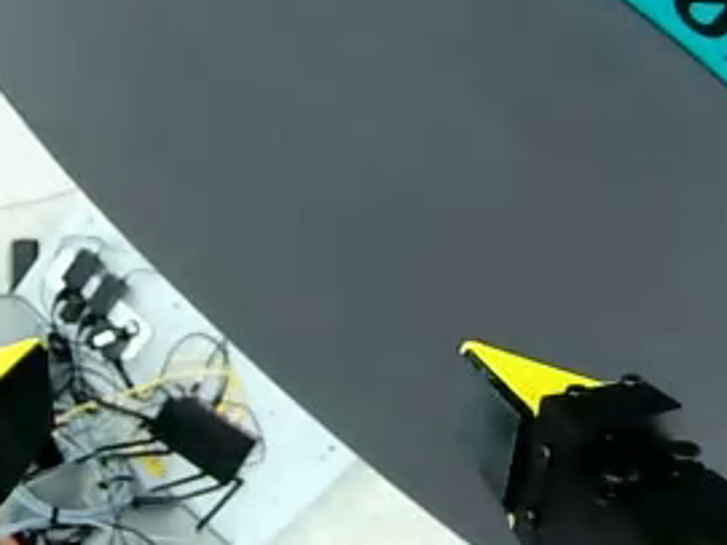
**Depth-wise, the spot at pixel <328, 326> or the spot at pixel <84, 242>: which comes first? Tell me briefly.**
The spot at pixel <328, 326>, I think.

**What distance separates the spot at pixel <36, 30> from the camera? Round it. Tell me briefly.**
About 45cm from the camera.

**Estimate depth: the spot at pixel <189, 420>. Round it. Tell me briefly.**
Somewhere near 107cm.

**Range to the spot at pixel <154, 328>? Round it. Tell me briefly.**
Around 110cm.

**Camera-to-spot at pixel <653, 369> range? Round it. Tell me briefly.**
Close to 38cm.

